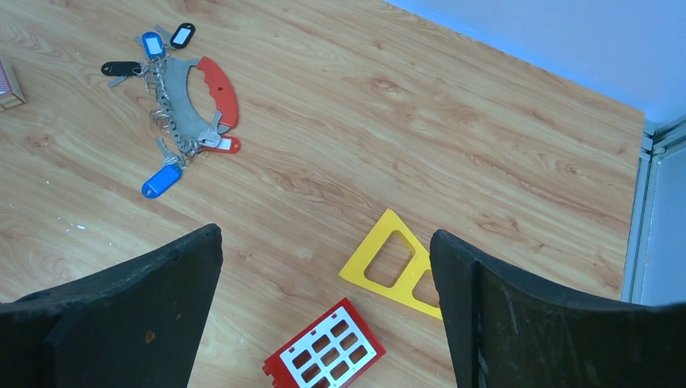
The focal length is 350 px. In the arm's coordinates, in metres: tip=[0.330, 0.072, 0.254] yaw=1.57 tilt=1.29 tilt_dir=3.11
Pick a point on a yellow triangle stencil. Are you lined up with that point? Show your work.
Yellow triangle stencil: at (392, 221)
Spot straight below the gripper: (309, 299)
Error right in the picture ≈ 0.091 m
Error up in the picture ≈ 0.085 m
Picture right, in the arm's axes = (cos(yaw), sin(yaw)) = (cos(1.57), sin(1.57)) = (0.001, 1.000)
Picture up, in the arm's axes = (-sin(yaw), cos(yaw)) = (-1.000, 0.001)
Move = error right × picture right + error up × picture up = 0.091 × (0.001, 1.000) + 0.085 × (-1.000, 0.001) = (-0.085, 0.091) m
Target = tip + move = (0.330, 0.072) + (-0.085, 0.091) = (0.245, 0.163) m
Length of the move = √((-0.085)² + 0.091²) = 0.125 m
Lined up (within 0.02 m)? 0.125 ≥ 0.02, so no
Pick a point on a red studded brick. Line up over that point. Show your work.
Red studded brick: at (326, 356)
Spot straight below the gripper: (309, 299)
Error right in the picture ≈ 0.017 m
Error up in the picture ≈ -0.054 m
Picture right, in the arm's axes = (cos(yaw), sin(yaw)) = (cos(1.57), sin(1.57)) = (0.001, 1.000)
Picture up, in the arm's axes = (-sin(yaw), cos(yaw)) = (-1.000, 0.001)
Move = error right × picture right + error up × picture up = 0.017 × (0.001, 1.000) + (-0.054) × (-1.000, 0.001) = (0.054, 0.017) m
Target = tip + move = (0.330, 0.072) + (0.054, 0.017) = (0.384, 0.089) m
Length of the move = √(0.054² + 0.017²) = 0.057 m
Lined up to begin with (within 0.02 m)? 0.057 ≥ 0.02, so no
